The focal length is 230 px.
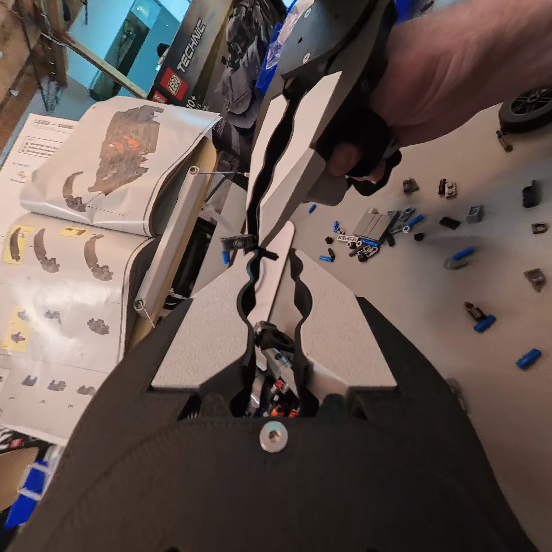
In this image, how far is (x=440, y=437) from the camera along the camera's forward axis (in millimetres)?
52

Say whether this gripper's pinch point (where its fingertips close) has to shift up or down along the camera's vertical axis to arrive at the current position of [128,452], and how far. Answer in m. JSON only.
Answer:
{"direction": "down", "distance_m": 0.051}

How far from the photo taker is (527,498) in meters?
0.141

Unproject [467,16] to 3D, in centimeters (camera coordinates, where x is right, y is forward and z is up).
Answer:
(10.4, 12.5, 14.0)

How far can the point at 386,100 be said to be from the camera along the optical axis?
0.135m

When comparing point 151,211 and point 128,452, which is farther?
point 151,211

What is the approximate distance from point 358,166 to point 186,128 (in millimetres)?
310

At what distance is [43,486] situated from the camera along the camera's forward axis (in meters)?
1.404

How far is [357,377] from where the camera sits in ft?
0.212

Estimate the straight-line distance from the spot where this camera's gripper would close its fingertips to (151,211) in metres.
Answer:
0.209

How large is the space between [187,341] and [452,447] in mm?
74

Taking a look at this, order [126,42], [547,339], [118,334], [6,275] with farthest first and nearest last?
[126,42] > [6,275] > [118,334] > [547,339]

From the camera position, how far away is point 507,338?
0.170m

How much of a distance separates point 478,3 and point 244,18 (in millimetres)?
583

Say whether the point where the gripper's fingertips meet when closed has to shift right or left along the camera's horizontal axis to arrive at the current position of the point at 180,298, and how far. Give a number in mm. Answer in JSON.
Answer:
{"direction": "left", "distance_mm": 140}

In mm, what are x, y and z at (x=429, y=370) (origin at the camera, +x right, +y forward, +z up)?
(44, 67, -27)

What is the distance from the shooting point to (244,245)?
151 mm

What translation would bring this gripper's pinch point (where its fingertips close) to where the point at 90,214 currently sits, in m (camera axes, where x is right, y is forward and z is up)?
(-0.237, 0.145, 0.063)

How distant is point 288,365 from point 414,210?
0.220 metres

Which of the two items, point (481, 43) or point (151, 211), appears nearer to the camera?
point (481, 43)

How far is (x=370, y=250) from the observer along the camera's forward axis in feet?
0.903

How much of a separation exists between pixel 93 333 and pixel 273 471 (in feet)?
1.051

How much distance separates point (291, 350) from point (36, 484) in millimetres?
2150

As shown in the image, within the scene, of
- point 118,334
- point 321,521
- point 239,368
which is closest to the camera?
point 321,521

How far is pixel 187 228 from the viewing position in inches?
12.63

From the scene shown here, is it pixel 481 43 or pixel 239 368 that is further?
pixel 481 43

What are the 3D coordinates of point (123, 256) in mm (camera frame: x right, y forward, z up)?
(-180, 274, 24)
